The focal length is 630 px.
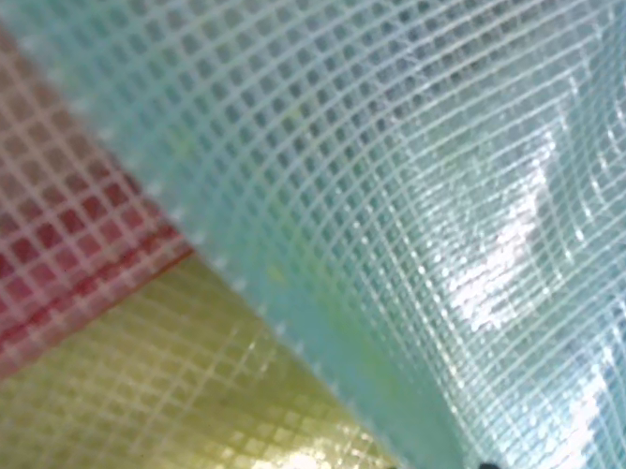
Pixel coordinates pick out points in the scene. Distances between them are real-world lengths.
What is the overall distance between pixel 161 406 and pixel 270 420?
16 millimetres

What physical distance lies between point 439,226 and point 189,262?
3.5cm

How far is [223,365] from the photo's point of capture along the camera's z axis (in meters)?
0.100

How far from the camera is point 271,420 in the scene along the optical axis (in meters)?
0.104

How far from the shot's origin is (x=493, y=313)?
0.104 meters

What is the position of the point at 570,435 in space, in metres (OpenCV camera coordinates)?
(0.048, 0.035, 0.115)

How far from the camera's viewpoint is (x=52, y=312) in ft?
0.296

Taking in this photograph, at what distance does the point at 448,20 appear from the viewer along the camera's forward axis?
0.260 feet

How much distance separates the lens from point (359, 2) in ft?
0.247

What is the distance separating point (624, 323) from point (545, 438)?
0.080 ft

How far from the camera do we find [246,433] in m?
0.104

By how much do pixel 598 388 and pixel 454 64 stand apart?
0.067 meters

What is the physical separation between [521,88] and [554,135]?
0.034 ft

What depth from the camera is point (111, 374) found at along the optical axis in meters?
0.097

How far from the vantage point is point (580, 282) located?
105 mm

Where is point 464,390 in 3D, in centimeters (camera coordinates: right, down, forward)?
(2.6, 2.4, 10.7)

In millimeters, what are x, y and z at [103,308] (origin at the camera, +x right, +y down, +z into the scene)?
(-25, 8, 92)
